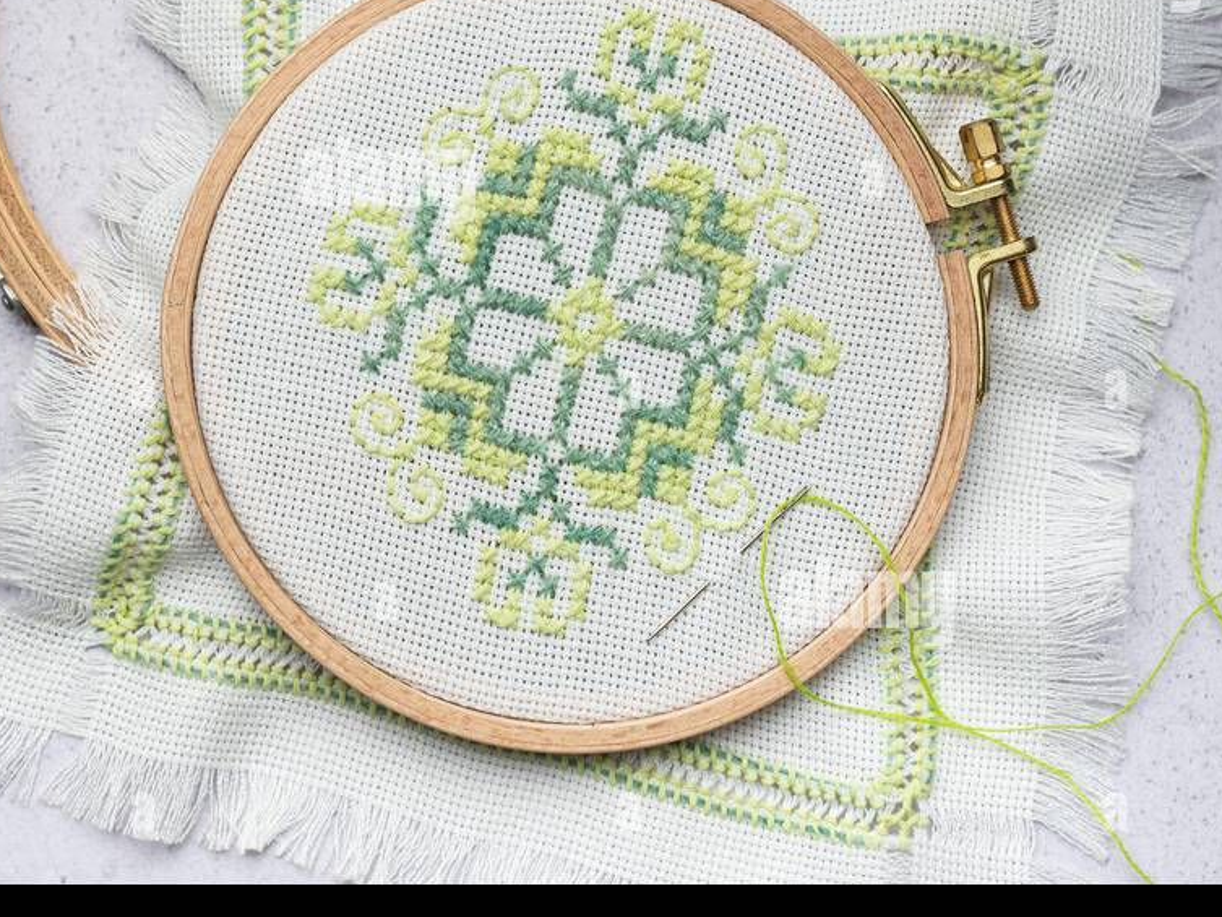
[INFO] the brass tension screw at column 1005, row 215 maximum length (inches): 1.5
